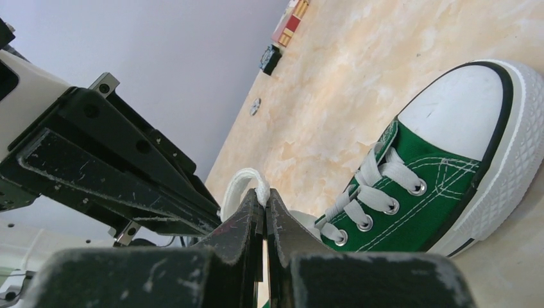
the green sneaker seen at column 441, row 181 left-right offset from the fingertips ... right: 3.6 inches
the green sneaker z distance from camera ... 5.6 inches
